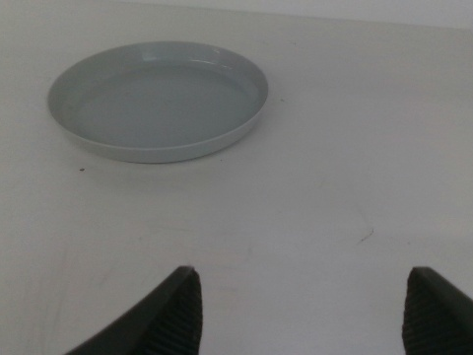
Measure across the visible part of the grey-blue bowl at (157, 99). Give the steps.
True size ≈ 18.0 cm
Opposite edges: (47, 102), (264, 102)
Size in the image = 264 − 47 = 217 px
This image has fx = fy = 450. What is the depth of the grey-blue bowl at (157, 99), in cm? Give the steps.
Depth = focal length × true size ÷ size in the image = 450 × 18.0 ÷ 217 = 37.3 cm
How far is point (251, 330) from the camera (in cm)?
24.6
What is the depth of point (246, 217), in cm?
31.1
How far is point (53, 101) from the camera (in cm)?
37.1
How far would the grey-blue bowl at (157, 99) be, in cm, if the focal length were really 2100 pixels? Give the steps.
Depth = focal length × true size ÷ size in the image = 2100 × 18.0 ÷ 217 = 174.2 cm
